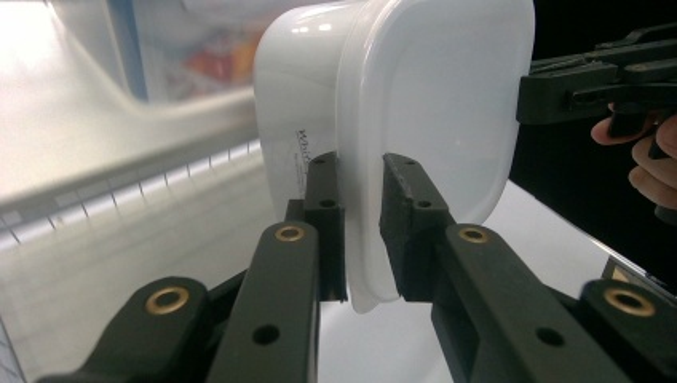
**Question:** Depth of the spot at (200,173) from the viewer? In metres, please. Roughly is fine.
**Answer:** Looks like 0.39 metres.

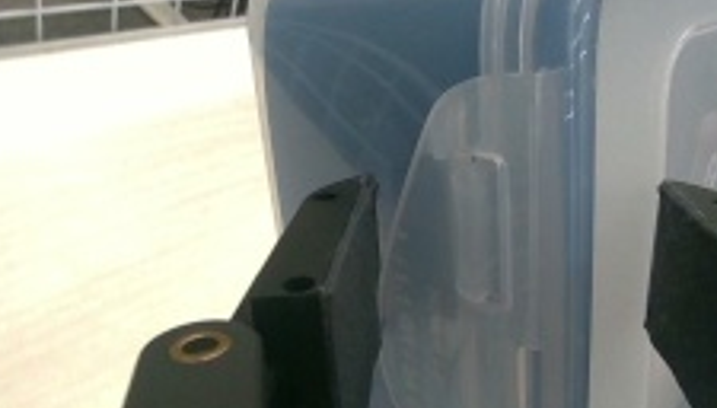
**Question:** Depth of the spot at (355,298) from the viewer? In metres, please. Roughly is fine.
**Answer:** Looks like 0.09 metres.

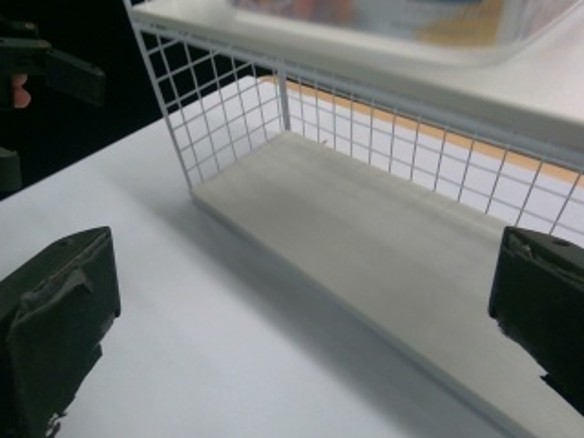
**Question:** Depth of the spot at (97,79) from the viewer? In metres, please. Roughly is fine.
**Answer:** Looks like 0.26 metres.

